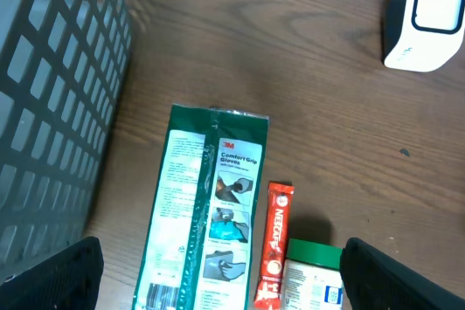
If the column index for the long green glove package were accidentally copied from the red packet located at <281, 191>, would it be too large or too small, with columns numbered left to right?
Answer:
too large
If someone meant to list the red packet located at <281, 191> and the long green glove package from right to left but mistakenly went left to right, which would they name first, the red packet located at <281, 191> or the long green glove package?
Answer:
the long green glove package
